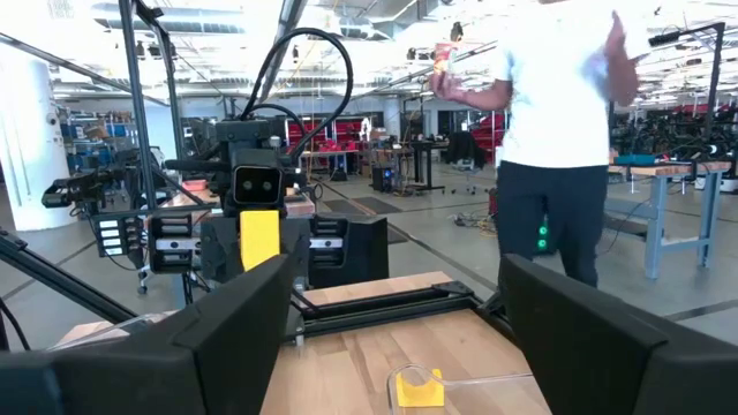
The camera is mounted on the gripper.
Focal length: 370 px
Relative to my fingertips, how far to the side is the yellow block at pixel [418, 389]? Answer in a sentence.
Answer: The off-center distance of the yellow block at pixel [418, 389] from the gripper centerline is 50 mm to the right.
Work out how far the yellow block at pixel [418, 389] is from the camera's viewpoint. Answer in a sentence.
Answer: From where the picture was taken, the yellow block at pixel [418, 389] is about 445 mm away.
How much do I need to move up or down, in my own frame, to center the gripper on the yellow block at pixel [418, 389]? Answer in a sentence.
Answer: The gripper's vertical error to the yellow block at pixel [418, 389], expressed in its own frame, is 310 mm down.
